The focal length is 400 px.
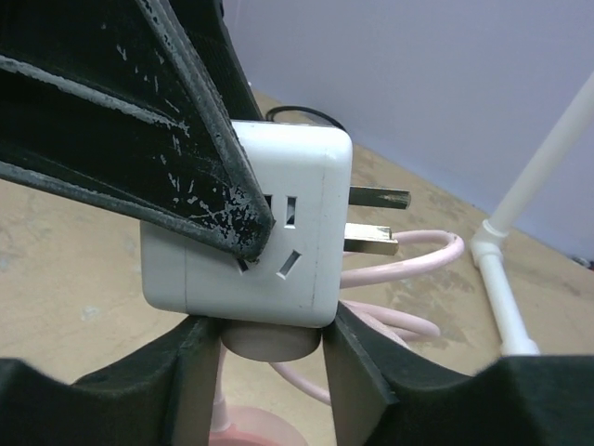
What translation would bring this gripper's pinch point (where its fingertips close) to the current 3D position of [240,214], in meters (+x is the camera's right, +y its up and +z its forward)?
(-0.004, 0.030, -0.053)

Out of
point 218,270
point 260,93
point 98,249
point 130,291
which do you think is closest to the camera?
point 218,270

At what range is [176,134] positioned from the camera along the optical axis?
90 millimetres

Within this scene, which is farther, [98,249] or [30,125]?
[98,249]

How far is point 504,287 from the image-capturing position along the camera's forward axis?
467 millimetres

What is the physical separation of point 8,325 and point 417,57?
0.642 metres

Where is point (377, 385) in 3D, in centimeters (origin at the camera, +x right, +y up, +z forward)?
(1.4, -2.9, 7.3)

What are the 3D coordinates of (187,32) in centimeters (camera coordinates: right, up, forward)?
(-4.1, 7.2, 14.9)

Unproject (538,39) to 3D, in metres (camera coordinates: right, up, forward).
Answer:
(0.318, 0.242, 0.545)

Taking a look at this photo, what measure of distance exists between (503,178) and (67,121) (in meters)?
0.670

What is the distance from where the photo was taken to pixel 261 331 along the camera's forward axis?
12.0 centimetres

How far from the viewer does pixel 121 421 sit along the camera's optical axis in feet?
0.146

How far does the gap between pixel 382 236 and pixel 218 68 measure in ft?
0.287

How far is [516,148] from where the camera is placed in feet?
2.015

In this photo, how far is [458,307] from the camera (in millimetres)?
466

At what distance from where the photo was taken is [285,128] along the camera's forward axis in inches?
3.99

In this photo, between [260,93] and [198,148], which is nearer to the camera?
[198,148]

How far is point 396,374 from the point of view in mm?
78

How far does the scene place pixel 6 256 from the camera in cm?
38.2

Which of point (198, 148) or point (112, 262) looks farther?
point (112, 262)

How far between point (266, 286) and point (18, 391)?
76 millimetres

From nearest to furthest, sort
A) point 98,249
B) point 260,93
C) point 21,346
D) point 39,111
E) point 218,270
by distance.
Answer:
point 39,111, point 218,270, point 21,346, point 98,249, point 260,93

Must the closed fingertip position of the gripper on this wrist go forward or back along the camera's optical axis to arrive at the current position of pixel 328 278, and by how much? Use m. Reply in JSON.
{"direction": "back", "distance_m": 0.042}

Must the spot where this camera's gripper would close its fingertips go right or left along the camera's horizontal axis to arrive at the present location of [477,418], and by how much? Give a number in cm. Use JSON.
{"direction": "right", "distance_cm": 2.7}

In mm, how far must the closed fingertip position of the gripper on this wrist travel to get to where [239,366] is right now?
230

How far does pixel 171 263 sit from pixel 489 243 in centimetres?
49.3
